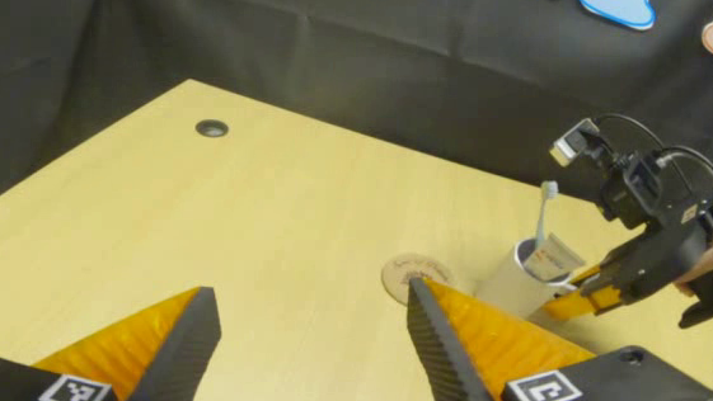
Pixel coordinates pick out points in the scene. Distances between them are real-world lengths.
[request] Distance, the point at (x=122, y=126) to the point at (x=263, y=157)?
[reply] 10.6 inches.
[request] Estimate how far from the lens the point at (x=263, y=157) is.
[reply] 26.4 inches.
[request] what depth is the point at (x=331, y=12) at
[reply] 28.2 inches.
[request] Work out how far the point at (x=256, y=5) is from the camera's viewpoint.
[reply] 28.8 inches.
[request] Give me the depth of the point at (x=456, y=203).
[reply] 27.9 inches.
